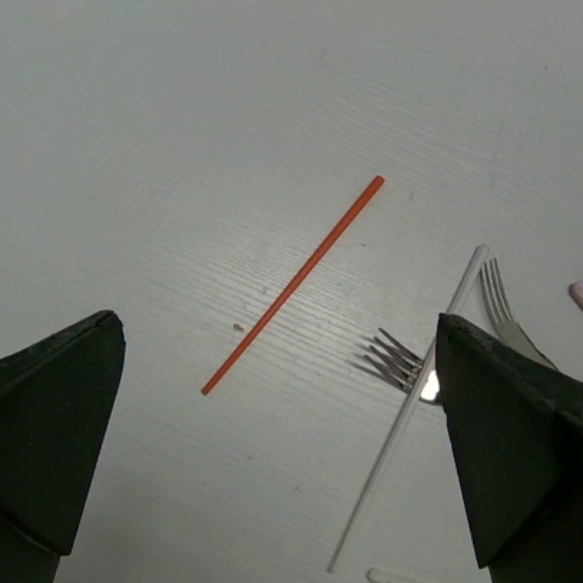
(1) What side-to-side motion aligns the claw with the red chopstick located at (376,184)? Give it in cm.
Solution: That's 5.9 centimeters right.
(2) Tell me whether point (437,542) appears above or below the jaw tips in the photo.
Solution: Point (437,542) appears below the jaw tips in the photo.
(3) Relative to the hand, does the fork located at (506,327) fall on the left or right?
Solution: Right, judging by the image.
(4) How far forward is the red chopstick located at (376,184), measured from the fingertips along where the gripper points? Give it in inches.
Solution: Something like 8.3 inches.
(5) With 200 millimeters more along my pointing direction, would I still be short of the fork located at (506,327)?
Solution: No.
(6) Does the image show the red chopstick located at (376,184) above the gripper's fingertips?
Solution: Yes.
